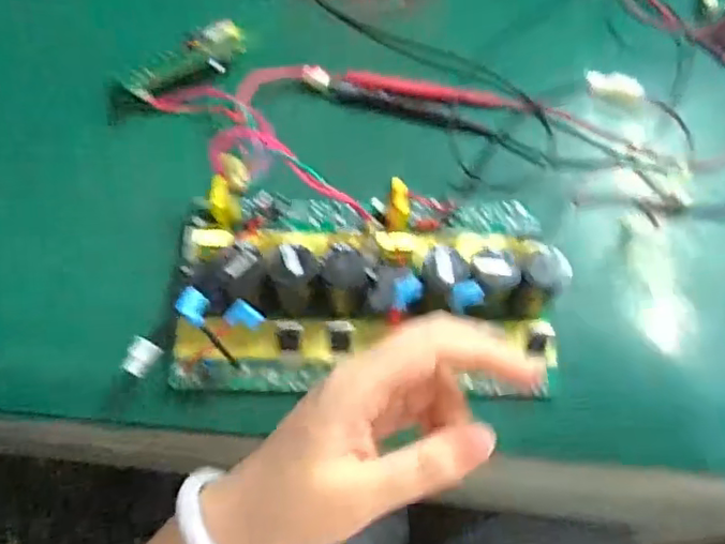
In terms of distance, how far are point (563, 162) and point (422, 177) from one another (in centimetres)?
11.0

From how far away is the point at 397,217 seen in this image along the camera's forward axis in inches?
16.83

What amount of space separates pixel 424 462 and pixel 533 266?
0.581 feet

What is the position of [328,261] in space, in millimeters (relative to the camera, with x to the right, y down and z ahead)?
(-20, -6, 384)

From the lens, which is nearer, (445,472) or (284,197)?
(445,472)

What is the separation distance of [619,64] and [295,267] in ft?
1.137

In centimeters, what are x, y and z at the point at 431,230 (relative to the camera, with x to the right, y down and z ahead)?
(4.8, -2.9, 44.7)

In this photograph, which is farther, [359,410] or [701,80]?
[701,80]

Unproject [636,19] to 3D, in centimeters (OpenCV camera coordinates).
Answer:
(22.7, -20.9, 52.9)

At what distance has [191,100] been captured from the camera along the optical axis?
49.0 centimetres

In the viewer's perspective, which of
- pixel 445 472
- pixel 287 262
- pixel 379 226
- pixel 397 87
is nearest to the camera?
pixel 445 472

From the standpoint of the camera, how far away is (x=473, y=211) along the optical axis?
45.7 centimetres

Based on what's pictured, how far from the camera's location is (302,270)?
38.0cm

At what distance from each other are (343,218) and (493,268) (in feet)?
0.405

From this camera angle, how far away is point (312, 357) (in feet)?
1.299

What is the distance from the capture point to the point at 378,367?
0.265 meters

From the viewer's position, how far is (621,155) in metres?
0.487

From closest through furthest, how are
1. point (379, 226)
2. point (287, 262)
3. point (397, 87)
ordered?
point (287, 262)
point (379, 226)
point (397, 87)

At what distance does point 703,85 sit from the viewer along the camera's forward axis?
51.0 centimetres

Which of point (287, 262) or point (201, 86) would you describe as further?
point (201, 86)

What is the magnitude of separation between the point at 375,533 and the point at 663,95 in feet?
1.452

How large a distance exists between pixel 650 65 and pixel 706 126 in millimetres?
68

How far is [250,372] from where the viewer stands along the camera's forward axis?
15.75 inches
